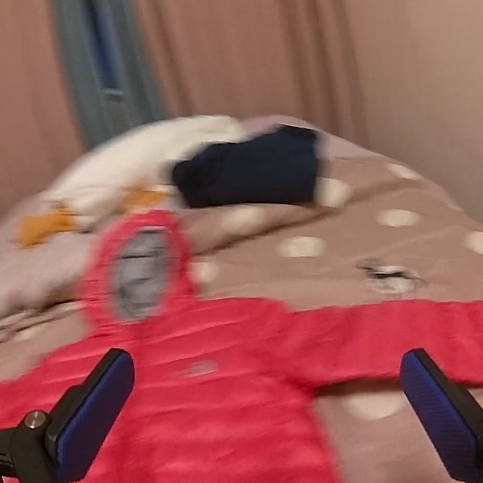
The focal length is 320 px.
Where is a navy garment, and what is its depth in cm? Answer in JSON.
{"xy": [274, 166], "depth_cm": 60.5}
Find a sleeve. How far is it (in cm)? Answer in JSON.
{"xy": [481, 341], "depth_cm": 26.8}
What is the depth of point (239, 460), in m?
0.239
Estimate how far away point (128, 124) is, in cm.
114.6
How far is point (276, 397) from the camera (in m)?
0.293
